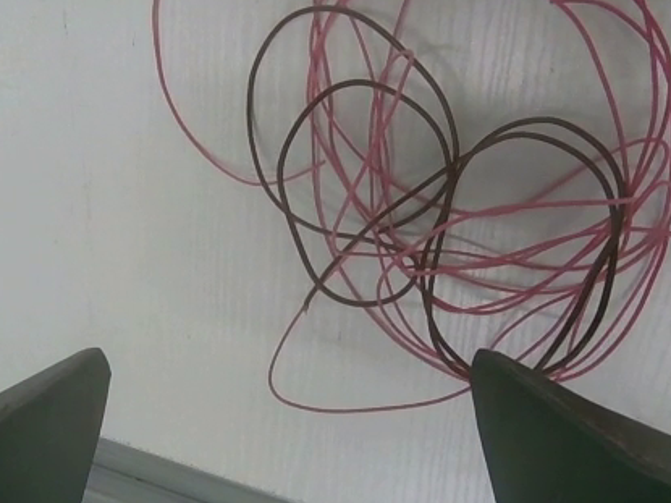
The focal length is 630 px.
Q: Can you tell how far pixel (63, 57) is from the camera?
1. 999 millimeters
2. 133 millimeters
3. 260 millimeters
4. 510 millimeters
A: 3. 260 millimeters
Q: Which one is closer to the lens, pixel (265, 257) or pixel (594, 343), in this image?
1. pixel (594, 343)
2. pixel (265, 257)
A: 1. pixel (594, 343)
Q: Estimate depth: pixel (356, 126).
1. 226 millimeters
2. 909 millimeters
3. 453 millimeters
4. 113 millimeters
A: 1. 226 millimeters
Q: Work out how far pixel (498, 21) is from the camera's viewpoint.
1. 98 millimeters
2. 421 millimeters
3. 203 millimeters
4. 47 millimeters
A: 3. 203 millimeters
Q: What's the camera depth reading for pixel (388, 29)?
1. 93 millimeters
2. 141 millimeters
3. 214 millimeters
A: 3. 214 millimeters
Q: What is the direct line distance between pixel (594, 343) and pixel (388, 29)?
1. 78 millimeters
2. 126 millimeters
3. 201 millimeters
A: 2. 126 millimeters
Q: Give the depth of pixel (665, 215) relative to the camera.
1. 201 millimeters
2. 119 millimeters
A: 1. 201 millimeters
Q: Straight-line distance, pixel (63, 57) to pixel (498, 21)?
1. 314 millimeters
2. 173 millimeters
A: 2. 173 millimeters
